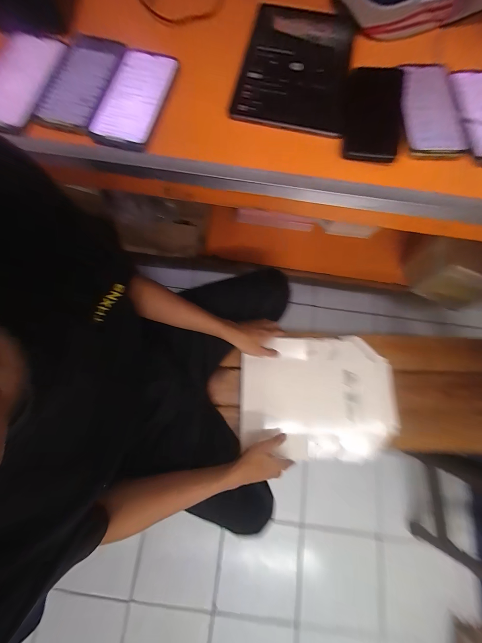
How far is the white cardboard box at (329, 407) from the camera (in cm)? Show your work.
Opposite edges: (239, 401), (396, 402)
True size across the view: about 39.9 cm
Size in pixels = sqrt((396 - 239)^2 + (402 - 401)^2) = 157 px
Focal length: about 240 px
Distance from the camera = focal length * true size / size in pixels = 240 * 39.9 / 157 = 61.0 cm
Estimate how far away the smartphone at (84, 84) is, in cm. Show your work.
Opposite edges: (101, 38), (56, 128)
True size across the view: about 14.2 cm
Size in pixels = sqrt((101 - 56)^2 + (128 - 38)^2) = 101 px
Distance from the camera = focal length * true size / size in pixels = 240 * 14.2 / 101 = 33.7 cm
